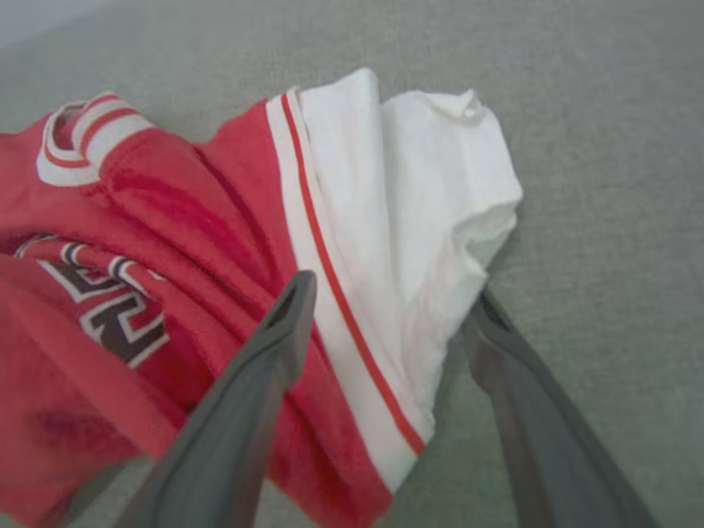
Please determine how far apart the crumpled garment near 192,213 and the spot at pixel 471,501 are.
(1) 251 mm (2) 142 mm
2
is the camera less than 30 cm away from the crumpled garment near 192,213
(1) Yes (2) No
1
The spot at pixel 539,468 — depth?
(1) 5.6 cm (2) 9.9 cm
1
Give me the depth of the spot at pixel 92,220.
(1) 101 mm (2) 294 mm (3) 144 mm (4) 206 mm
3
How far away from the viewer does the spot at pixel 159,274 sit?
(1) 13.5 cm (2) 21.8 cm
1
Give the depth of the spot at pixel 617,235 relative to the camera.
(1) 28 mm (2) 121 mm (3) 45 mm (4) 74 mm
2
